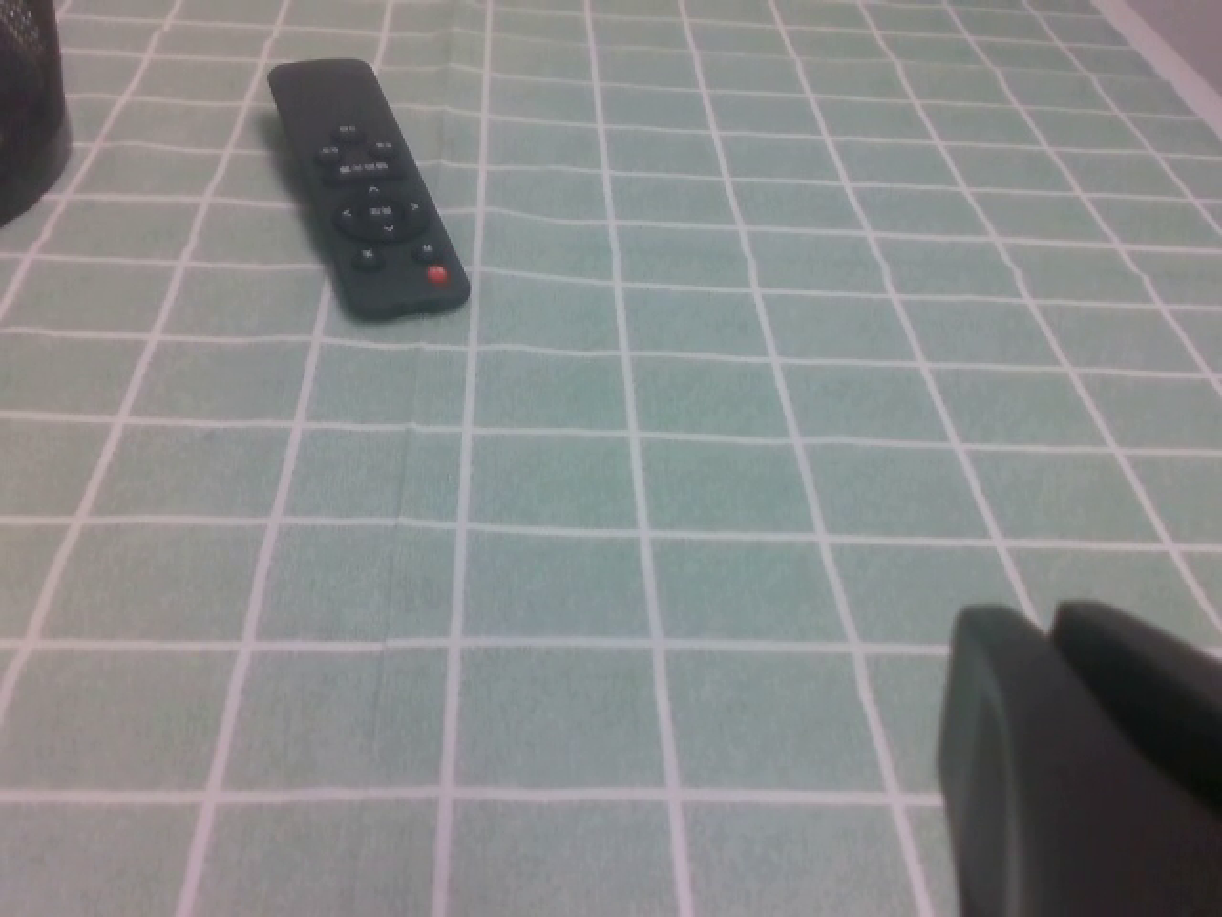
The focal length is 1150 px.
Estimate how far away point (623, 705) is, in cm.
27.9
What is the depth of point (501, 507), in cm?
32.5
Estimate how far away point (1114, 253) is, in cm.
46.1
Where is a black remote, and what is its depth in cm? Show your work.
Pixel: (367, 186)
Opposite edges: (312, 206), (417, 169)
Apparent size = √((417 - 312)² + (206 - 169)²) = 111 px
Physical size ≈ 4.2 cm
Distance from the camera = focal length × physical size / apparent size = 1150 × 4.2 / 111 = 43.5 cm
